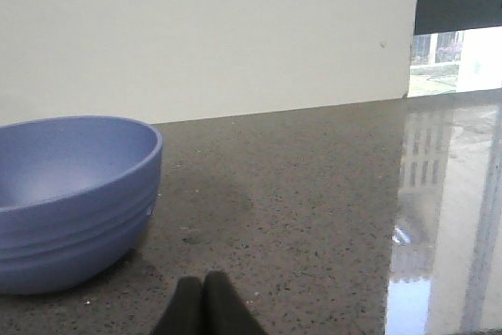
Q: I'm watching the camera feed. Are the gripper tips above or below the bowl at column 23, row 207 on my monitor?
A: Below.
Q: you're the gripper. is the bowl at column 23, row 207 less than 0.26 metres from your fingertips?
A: Yes.
